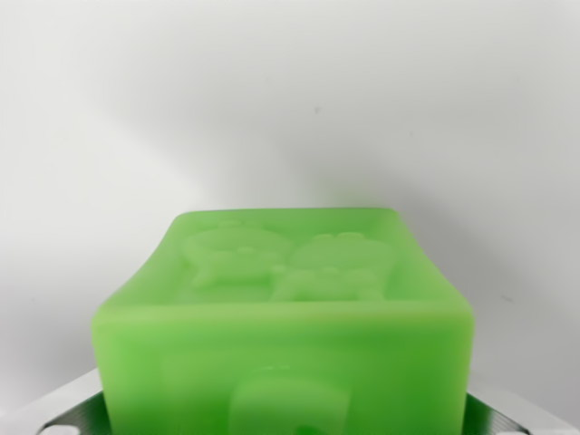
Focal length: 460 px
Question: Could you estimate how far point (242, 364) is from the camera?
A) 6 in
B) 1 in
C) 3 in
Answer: C

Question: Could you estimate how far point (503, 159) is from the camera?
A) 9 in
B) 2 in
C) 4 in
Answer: C

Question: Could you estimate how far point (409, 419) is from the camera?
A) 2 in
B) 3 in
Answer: B

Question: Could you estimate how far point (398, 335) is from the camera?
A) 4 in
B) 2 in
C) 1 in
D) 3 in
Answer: D

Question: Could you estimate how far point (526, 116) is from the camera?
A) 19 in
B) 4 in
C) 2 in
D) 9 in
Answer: B

